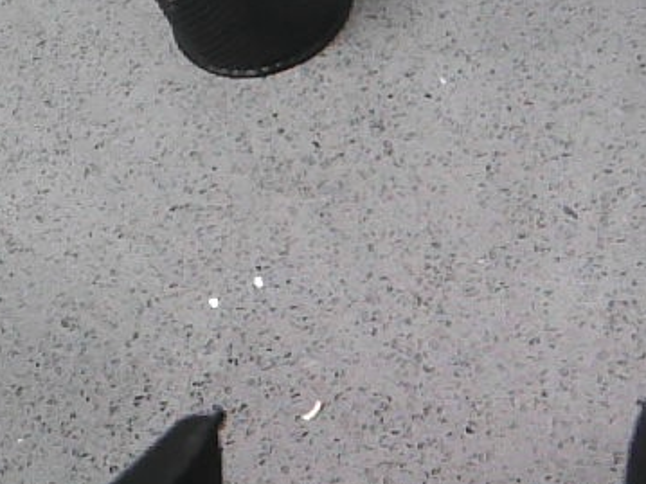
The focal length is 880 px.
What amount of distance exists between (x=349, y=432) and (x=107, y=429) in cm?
8.6

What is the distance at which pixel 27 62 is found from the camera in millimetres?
419

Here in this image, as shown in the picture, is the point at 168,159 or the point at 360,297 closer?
the point at 360,297

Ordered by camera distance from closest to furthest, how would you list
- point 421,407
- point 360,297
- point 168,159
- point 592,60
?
point 421,407 < point 360,297 < point 592,60 < point 168,159

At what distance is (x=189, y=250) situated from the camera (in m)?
0.35

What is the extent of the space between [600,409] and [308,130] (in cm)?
16.1

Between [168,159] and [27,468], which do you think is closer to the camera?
[27,468]

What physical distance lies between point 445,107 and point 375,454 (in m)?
0.14

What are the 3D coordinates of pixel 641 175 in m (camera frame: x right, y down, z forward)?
(0.116, -0.024, 0.312)

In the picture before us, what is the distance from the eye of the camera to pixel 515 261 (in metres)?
0.31

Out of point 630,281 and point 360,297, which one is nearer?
point 630,281

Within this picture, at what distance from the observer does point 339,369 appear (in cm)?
30.7

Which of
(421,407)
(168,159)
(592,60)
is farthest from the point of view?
(168,159)

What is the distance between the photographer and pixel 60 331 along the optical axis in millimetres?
343

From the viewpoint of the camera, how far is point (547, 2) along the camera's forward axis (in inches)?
14.30

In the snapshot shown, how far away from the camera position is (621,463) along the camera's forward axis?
0.27 m

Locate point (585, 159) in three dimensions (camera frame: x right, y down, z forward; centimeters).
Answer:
(9.8, -3.1, 32.2)

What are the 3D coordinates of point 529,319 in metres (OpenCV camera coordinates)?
(0.071, 0.027, 0.297)

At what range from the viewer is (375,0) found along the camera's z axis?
0.39 m

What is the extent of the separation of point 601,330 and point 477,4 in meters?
0.16

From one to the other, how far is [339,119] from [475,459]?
0.15 metres

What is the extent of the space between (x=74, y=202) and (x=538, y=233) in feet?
0.61

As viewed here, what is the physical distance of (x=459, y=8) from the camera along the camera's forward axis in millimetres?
374
